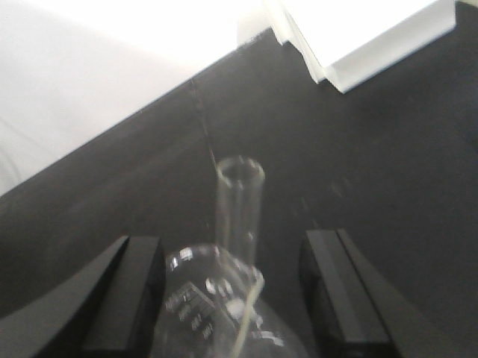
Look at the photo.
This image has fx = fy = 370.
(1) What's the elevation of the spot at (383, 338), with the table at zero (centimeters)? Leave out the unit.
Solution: 16.7
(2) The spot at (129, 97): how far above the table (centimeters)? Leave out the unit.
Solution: 3.5
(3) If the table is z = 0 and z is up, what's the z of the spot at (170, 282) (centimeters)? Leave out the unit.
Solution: 8.4
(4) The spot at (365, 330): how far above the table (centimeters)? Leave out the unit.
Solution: 16.7
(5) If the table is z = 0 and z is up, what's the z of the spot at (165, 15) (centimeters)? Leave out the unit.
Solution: 11.3
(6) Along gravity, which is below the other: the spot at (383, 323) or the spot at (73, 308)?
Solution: spot at (383, 323)
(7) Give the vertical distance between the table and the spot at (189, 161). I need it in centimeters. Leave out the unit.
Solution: 0.0
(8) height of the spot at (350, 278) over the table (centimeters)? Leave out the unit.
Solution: 16.0
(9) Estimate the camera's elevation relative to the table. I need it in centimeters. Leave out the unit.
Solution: 24.5
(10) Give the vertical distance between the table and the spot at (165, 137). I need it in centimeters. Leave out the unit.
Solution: 0.0
